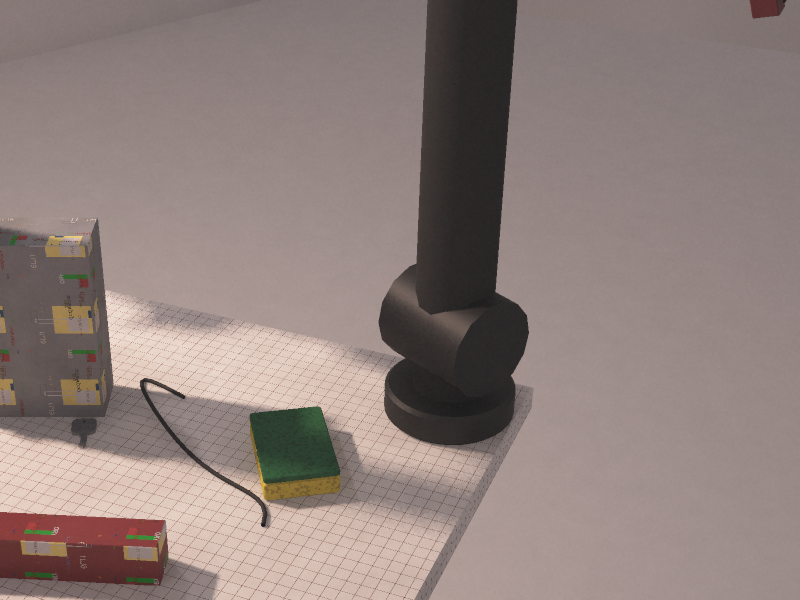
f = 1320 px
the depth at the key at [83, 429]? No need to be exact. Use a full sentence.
The picture puts the key at [83, 429] at a depth of 1.4 m.
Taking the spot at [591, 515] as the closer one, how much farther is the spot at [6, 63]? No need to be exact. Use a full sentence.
Along the depth axis, the spot at [6, 63] lies beyond the spot at [591, 515] by 2.2 m.
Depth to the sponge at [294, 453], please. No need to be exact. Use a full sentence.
The camera sees the sponge at [294, 453] at a depth of 1.3 m.
